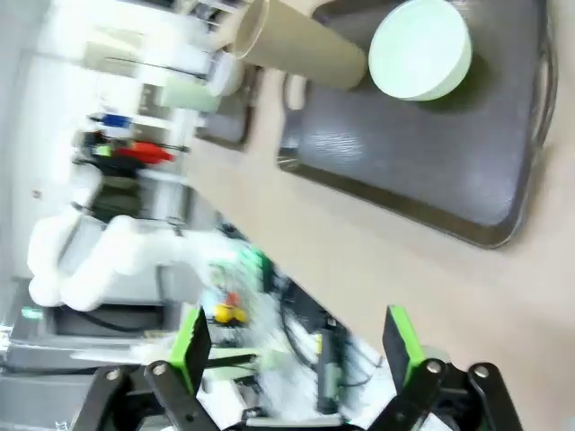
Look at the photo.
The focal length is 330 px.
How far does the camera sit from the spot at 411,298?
320 millimetres
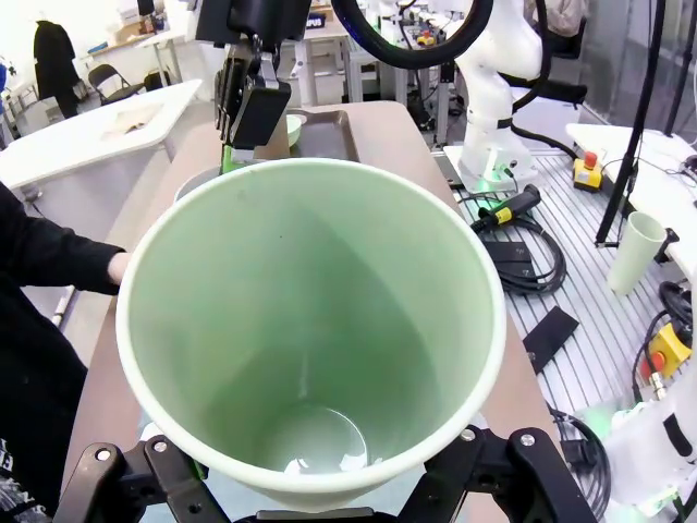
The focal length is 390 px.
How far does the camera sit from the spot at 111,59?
3307 millimetres
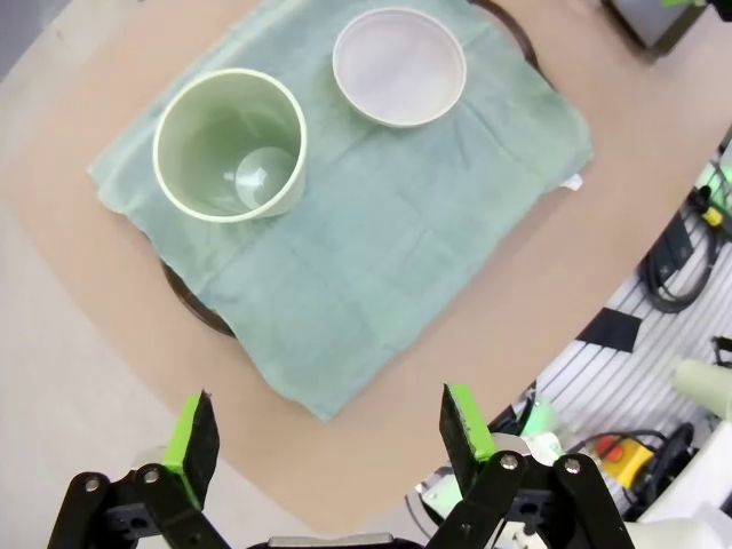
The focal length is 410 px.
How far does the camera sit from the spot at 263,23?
351 millimetres
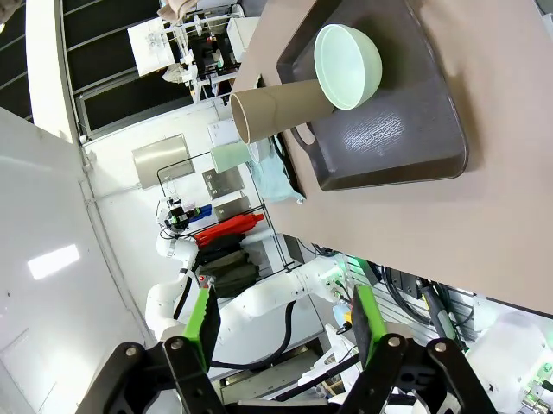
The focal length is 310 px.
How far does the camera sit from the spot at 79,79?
3724 millimetres
